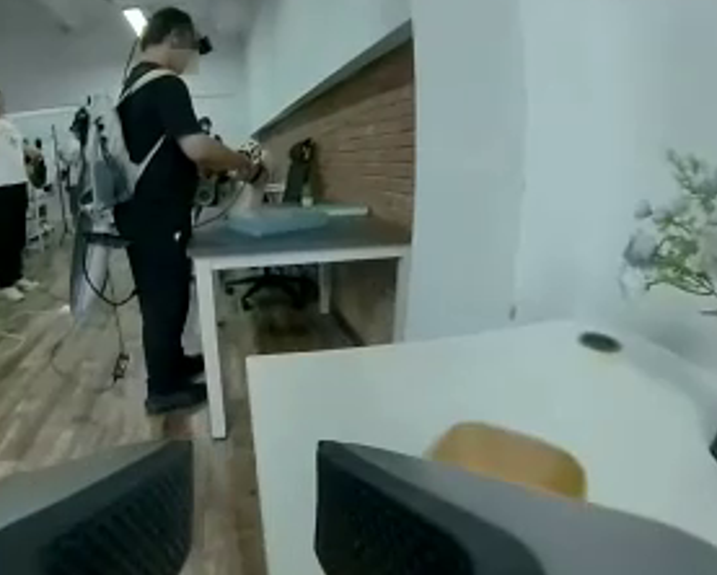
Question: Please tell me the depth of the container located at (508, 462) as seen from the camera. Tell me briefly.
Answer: Around 0.32 meters.

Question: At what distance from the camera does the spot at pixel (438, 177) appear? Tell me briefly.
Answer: That's 0.92 meters.

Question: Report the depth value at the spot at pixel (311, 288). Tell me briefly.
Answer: 3.01 meters from the camera.

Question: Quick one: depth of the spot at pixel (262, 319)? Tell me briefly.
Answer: Close to 2.52 meters.

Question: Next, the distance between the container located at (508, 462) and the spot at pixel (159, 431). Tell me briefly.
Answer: Estimated: 1.46 meters.

